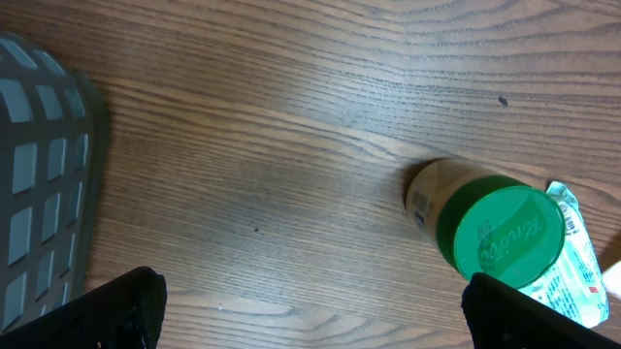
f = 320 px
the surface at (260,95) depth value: 23 cm
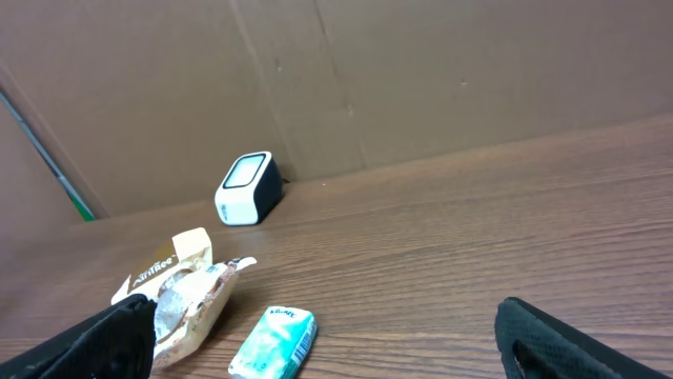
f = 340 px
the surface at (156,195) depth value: 86 cm
